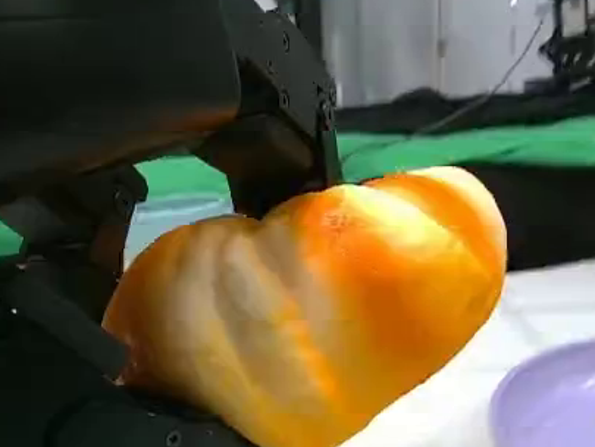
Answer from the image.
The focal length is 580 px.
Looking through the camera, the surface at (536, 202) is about 53 centimeters away.
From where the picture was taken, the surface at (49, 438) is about 8 centimeters away.
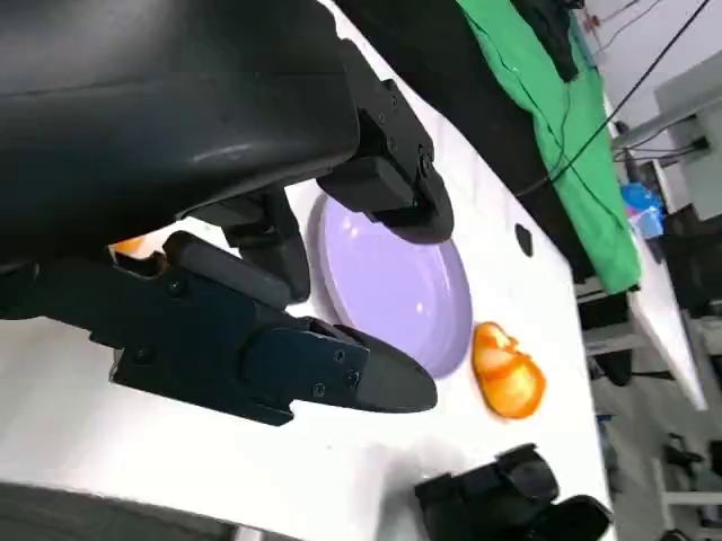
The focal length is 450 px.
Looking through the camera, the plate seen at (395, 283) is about 41 centimeters away.
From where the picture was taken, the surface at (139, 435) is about 22 centimeters away.
